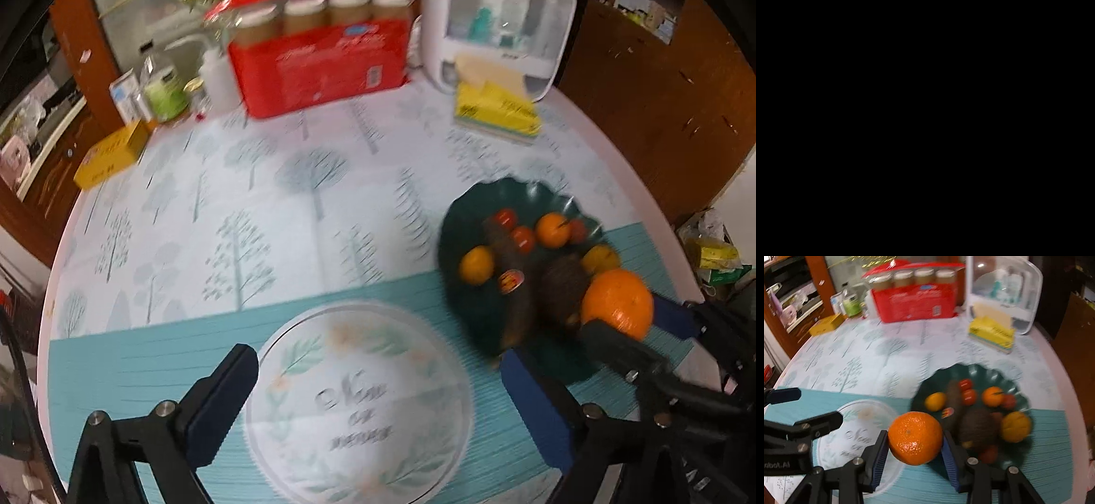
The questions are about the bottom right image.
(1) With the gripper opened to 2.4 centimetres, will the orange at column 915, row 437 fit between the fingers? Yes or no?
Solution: No
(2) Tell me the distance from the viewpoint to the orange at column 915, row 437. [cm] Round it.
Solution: Maybe 10 centimetres.
